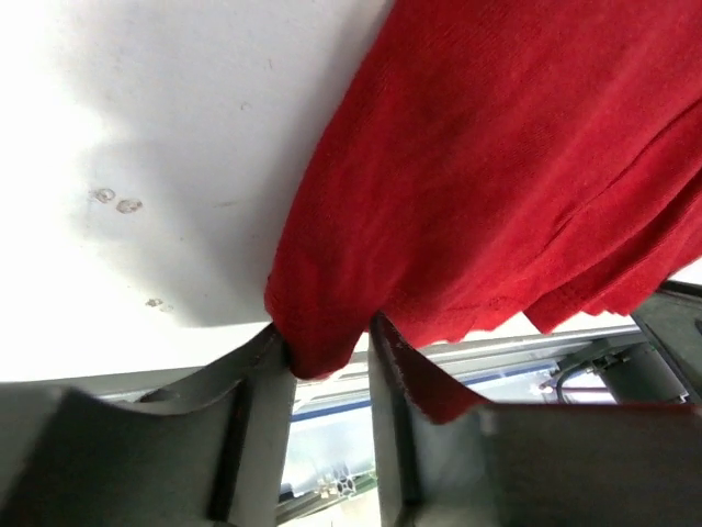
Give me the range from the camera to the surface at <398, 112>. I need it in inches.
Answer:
about 3.3 inches
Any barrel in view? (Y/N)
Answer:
N
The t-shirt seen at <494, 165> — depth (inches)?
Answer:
about 4.1 inches
